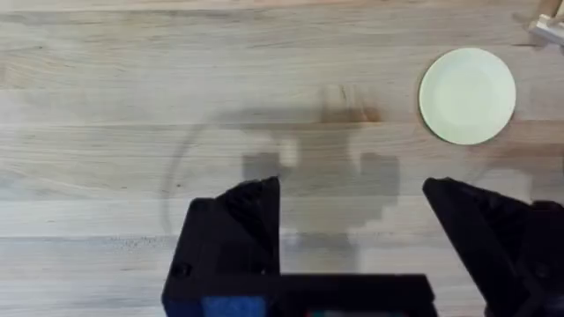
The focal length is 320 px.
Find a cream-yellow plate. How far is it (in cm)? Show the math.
Pixel: (466, 95)
Endpoints: (417, 96), (515, 96)
Apparent span = 515 − 417 = 98 px
Real span ≈ 11.8 cm
Depth = focal length × real span ÷ apparent span = 320 × 11.8 ÷ 98 = 38.5 cm
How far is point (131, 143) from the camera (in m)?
0.40
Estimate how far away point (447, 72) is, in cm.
38.7
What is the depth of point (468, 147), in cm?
39.6
